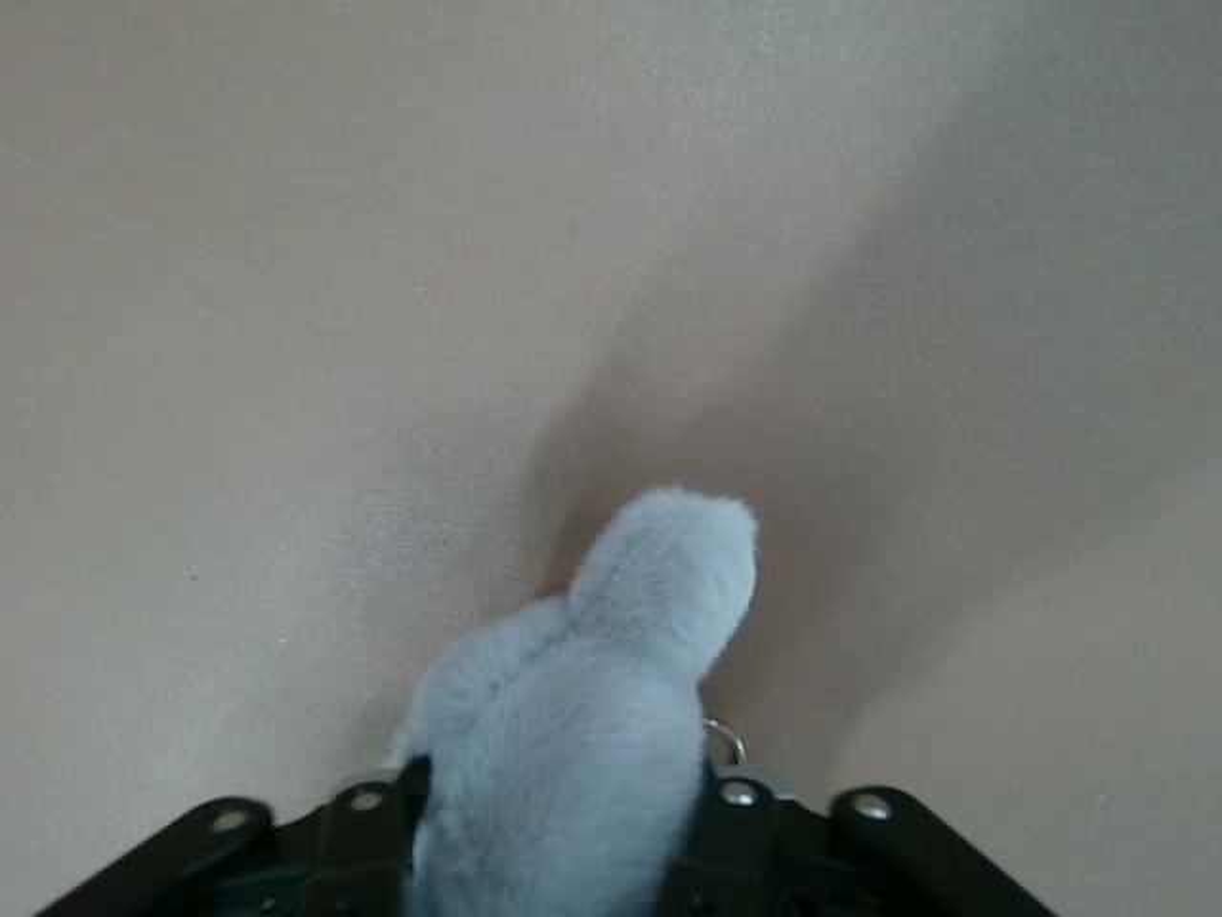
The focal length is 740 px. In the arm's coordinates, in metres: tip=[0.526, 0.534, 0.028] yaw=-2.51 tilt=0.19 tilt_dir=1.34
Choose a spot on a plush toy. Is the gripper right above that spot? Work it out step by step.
Plush toy: pixel (558, 725)
Going straight down, the gripper lands at: (586, 672)
Error right in the image: about 0.007 m, ignoring height (the point only appears left of the landing spot because of the viewpoint)
Error up in the image: about 0.027 m, ignoring height (the point only appears below the landing spot because of the viewpoint)
Image right, in the arm's axes = (cos(yaw), sin(yaw)) = (cos(-2.51), sin(-2.51)) = (-0.807, -0.590)
Image up, in the arm's axes = (-sin(yaw), cos(yaw)) = (0.590, -0.807)
Move = error right * image right + error up * image up = 0.007 * (-0.807, -0.590) + 0.027 * (0.590, -0.807) = (0.010, -0.026) m
Target = tip + move = (0.526, 0.534) + (0.010, -0.026) = (0.536, 0.508) m
Distance to move = sqrt(0.010^2 + (-0.026)^2) = 0.028 m
Lined up (within 0.02 m)? 0.028 >= 0.02, so no
